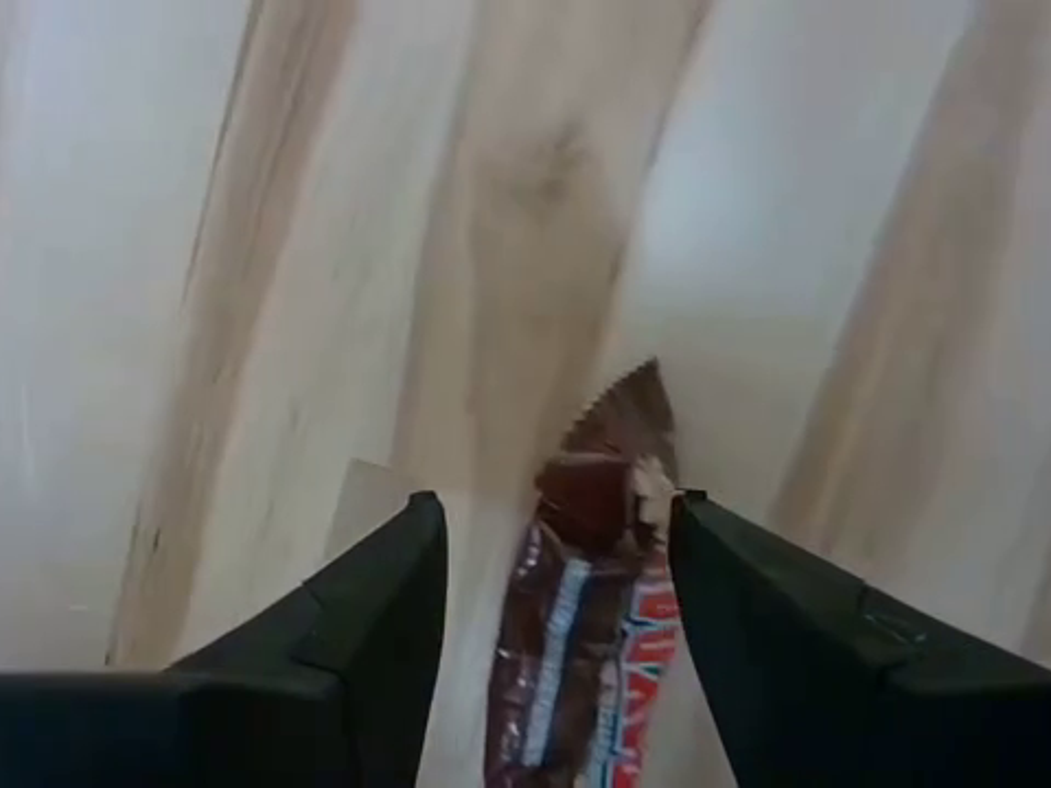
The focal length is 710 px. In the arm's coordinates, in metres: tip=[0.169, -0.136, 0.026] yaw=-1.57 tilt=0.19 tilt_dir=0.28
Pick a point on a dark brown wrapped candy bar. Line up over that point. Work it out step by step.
Dark brown wrapped candy bar: pixel (583, 624)
Where the gripper would land: (559, 494)
Gap right in the picture ~ 0.004 m
Gap up in the picture ~ -0.024 m
Picture right, in the arm's axes = (cos(yaw), sin(yaw)) = (cos(-1.57), sin(-1.57)) = (0.001, -1.000)
Picture up, in the arm's axes = (-sin(yaw), cos(yaw)) = (1.000, 0.001)
Move = gap right * picture right + gap up * picture up = 0.004 * (0.001, -1.000) + (-0.024) * (1.000, 0.001) = (-0.024, -0.004) m
Target = tip + move = (0.169, -0.136) + (-0.024, -0.004) = (0.145, -0.140) m
Distance to move = sqrt((-0.024)**2 + (-0.004)**2) = 0.024 m
Already lined up (within 0.02 m)? 0.024 >= 0.02, so no
